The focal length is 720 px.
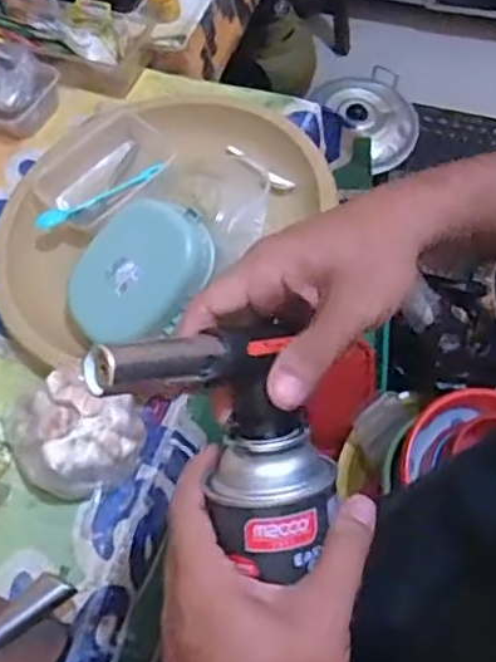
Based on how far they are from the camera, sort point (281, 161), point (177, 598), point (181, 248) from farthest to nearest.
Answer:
point (281, 161)
point (181, 248)
point (177, 598)

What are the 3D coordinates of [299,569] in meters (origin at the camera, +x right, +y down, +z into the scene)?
(0.026, 0.107, 0.354)

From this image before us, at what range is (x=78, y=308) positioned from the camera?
2.751 ft

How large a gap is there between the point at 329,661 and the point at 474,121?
5.417 ft

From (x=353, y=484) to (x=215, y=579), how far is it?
1.021 metres

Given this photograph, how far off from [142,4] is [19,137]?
30.0cm

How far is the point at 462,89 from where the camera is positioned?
6.531 ft

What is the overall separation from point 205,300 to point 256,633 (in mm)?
143

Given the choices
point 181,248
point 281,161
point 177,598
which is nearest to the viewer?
point 177,598

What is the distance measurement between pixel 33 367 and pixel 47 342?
0.057 m

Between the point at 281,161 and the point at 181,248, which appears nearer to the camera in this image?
the point at 181,248

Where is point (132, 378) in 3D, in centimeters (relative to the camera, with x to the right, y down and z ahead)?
(-4.6, 1.7, 30.8)

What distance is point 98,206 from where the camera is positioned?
93.0 cm

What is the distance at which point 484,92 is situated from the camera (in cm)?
197.3

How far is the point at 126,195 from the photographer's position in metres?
0.950

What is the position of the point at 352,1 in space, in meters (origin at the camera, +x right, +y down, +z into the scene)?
(0.288, -0.912, 1.853)

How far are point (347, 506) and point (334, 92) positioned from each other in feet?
4.539

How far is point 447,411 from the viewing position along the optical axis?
4.173ft

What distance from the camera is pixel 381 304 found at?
0.343m

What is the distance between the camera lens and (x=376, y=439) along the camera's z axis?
1351mm

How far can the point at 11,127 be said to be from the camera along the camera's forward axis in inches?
40.69
